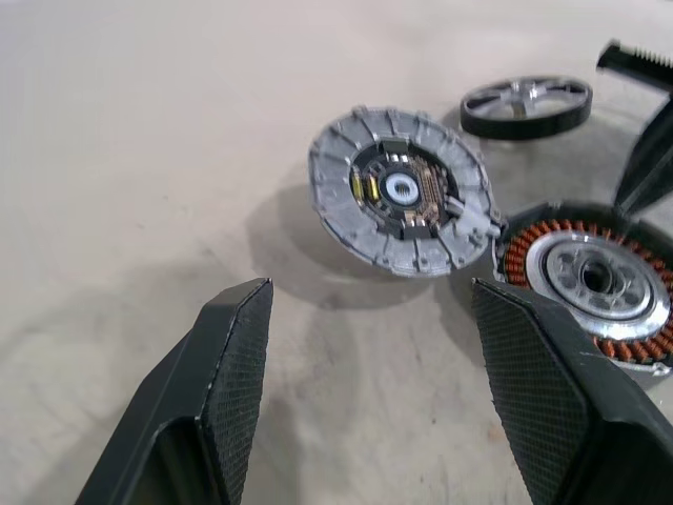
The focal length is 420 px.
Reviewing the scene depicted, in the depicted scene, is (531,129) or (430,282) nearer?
(430,282)

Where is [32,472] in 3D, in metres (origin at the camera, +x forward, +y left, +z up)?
(0.136, 0.102, -0.073)

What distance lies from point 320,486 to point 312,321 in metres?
0.06

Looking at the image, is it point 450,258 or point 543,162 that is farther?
point 543,162

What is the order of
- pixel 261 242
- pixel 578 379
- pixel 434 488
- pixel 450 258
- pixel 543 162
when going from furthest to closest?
pixel 543 162
pixel 261 242
pixel 450 258
pixel 434 488
pixel 578 379

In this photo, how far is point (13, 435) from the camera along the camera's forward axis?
0.471ft

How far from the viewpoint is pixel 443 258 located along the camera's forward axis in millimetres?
162

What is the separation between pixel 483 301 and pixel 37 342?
17.3 centimetres

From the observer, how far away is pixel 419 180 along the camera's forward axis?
18.2 centimetres

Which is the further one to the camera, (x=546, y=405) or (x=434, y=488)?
(x=434, y=488)

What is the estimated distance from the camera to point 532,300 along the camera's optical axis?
0.08m

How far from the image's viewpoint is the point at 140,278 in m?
0.19

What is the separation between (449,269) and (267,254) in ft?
0.28

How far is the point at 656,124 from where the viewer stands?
7.53 inches

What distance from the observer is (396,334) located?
173 millimetres

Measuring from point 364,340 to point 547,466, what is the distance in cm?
10.4

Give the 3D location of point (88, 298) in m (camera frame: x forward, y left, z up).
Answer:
(0.181, 0.110, -0.019)

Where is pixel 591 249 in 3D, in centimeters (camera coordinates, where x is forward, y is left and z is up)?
(17.6, -10.9, 0.2)

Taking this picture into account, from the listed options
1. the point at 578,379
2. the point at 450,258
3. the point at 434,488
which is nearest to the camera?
the point at 578,379

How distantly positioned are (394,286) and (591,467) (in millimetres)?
129

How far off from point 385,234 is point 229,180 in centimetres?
10.6

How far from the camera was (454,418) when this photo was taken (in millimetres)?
149

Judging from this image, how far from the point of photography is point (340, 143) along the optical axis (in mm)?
177
